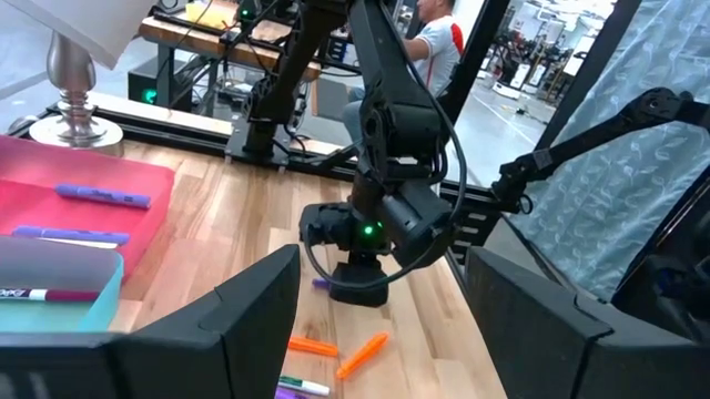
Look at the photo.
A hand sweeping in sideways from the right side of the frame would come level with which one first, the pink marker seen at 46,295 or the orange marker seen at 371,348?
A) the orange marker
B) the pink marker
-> A) the orange marker
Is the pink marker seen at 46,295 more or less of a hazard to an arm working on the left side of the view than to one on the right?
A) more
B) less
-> A) more
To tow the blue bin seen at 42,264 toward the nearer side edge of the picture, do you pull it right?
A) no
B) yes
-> A) no
